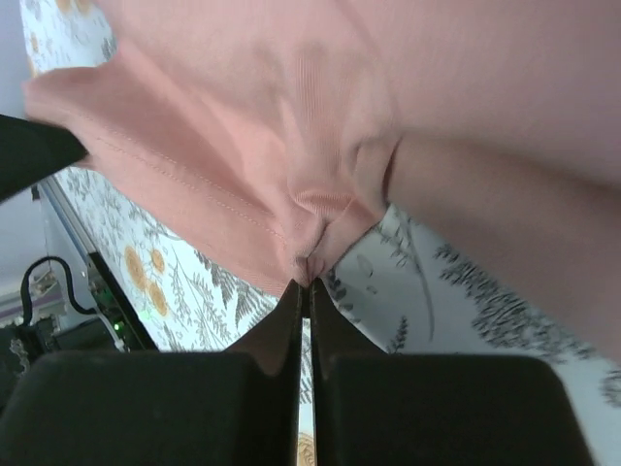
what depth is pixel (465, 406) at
Its depth is about 31 mm.

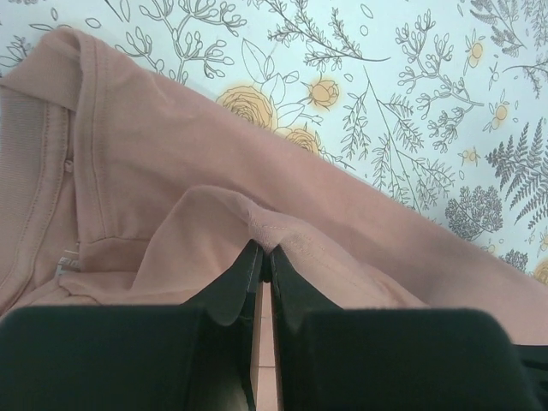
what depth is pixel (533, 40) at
Its depth is about 266 mm.

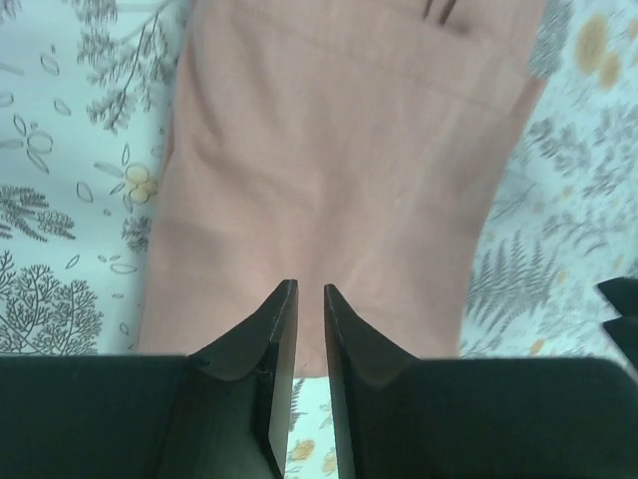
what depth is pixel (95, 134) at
Its depth is about 159 mm.

